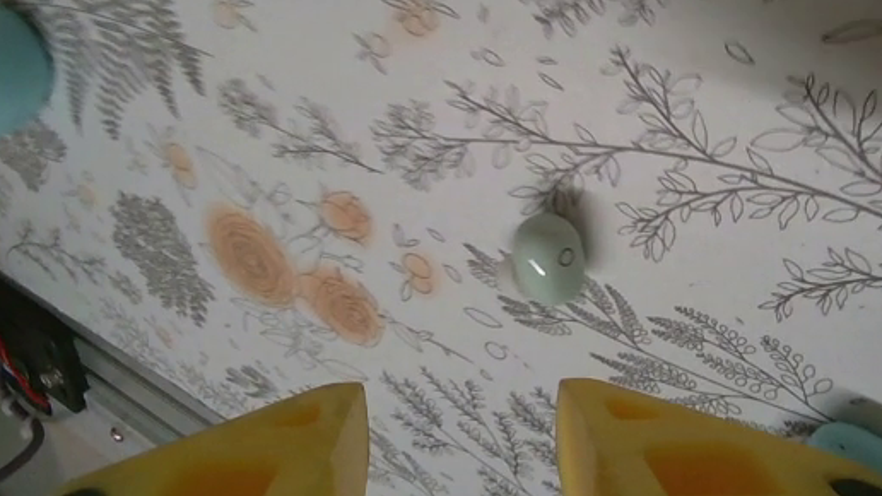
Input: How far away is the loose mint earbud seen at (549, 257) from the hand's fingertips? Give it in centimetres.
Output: That's about 5.7 cm.
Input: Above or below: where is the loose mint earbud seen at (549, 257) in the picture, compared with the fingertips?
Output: The loose mint earbud seen at (549, 257) appears above the fingertips in the picture.
